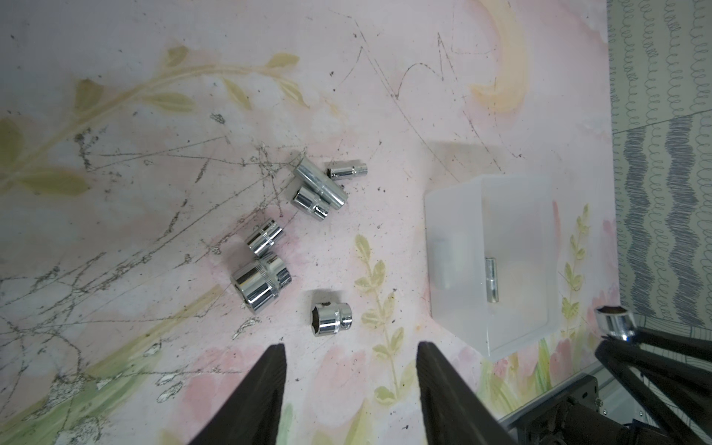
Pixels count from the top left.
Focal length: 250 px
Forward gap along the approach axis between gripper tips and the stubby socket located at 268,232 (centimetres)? 9.7
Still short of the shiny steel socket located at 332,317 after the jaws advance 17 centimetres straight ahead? no
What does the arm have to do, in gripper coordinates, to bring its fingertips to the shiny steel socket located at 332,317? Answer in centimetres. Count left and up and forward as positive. 1.4, -6.7, 8.0
